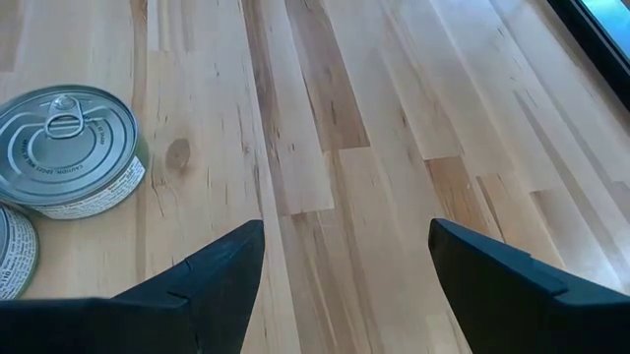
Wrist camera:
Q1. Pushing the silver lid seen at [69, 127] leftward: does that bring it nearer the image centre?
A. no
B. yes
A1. A.

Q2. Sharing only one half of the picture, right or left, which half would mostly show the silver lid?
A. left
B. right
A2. A.

